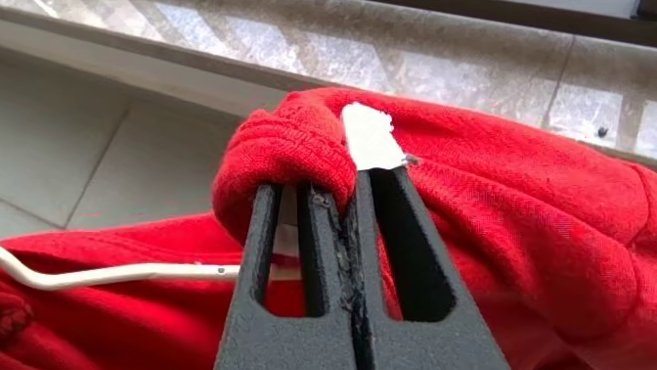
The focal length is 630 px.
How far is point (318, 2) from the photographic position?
2.191 feet

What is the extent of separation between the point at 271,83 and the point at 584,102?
0.317 metres

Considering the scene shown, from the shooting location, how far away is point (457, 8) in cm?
56.2

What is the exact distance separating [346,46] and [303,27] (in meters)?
0.058

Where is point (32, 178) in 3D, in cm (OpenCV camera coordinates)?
(-52.8, -1.1, 108.4)

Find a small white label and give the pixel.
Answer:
(370, 137)

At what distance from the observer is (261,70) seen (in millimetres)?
666

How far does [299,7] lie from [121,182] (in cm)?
49.9

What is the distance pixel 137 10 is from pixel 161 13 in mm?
39

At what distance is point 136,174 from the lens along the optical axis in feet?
3.337

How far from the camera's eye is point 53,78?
1.166m

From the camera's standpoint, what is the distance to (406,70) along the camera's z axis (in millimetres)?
607

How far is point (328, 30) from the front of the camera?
652mm

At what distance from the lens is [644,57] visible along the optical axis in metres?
0.542

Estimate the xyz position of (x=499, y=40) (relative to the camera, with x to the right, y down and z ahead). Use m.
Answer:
(0.154, -0.133, 0.588)
